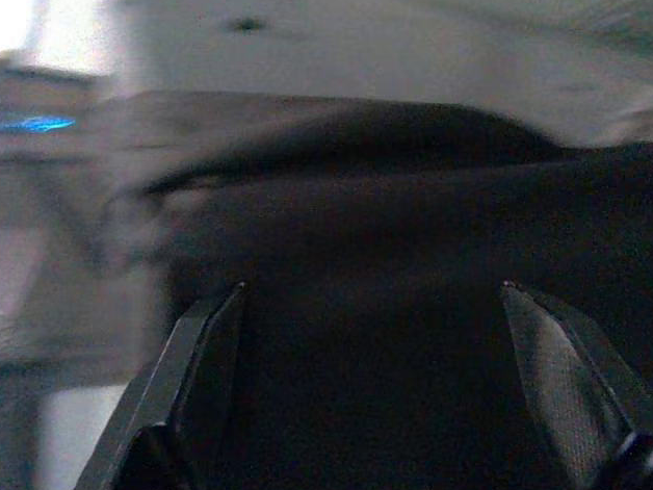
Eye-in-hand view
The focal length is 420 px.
Report the depth value at the surface at (x=427, y=262). Give it in cm. Return JSON. Answer: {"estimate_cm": 11.1}
Report the depth value at the surface at (x=354, y=334). Give it in cm. Return JSON. Answer: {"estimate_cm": 10.2}
Which would the camera see as farther away: the surface at (x=238, y=327) or the surface at (x=527, y=245)? Return JSON. Answer: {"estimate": "surface at (x=527, y=245)"}
How far from the camera would you say the surface at (x=305, y=249) is (cm)? Return JSON. Answer: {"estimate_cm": 10.6}
Please tell me the depth of the surface at (x=170, y=184) as seen from the camera. Give it in cm. Return JSON. Answer: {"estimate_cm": 11.1}
